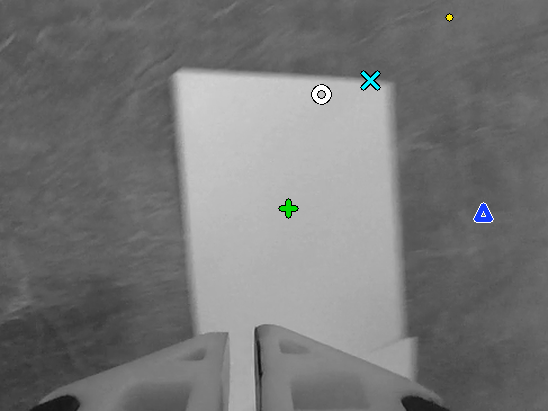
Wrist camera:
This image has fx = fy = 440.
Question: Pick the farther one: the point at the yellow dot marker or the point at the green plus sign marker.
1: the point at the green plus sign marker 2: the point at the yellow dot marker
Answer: 2

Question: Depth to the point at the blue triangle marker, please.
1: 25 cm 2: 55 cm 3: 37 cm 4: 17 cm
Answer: 1

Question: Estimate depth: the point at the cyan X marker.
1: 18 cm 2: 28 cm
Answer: 1

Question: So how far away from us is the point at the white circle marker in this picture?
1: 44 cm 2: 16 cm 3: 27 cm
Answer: 2

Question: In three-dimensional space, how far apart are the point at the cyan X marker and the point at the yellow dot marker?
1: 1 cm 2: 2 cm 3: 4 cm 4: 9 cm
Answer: 4

